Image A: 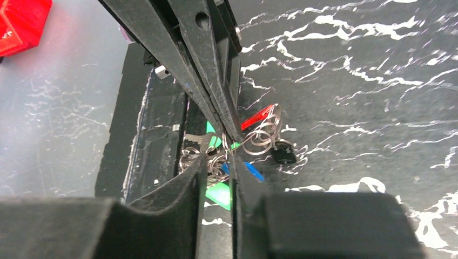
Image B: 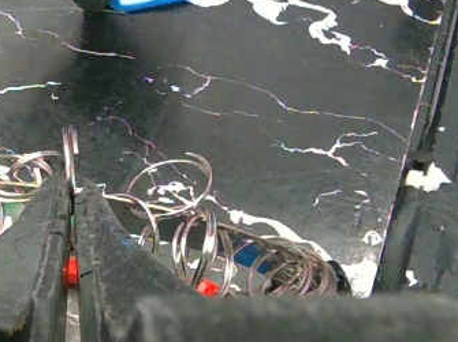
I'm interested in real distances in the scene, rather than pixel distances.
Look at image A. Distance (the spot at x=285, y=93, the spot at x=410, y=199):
0.160 metres
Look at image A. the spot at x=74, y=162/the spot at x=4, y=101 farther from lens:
the spot at x=4, y=101
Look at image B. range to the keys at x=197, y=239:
0.247 metres
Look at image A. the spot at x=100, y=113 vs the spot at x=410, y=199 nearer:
the spot at x=410, y=199
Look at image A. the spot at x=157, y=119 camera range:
0.330 metres
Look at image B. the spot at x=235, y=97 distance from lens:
0.282 metres
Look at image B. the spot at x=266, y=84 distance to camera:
0.288 metres
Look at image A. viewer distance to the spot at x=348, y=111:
0.249 metres
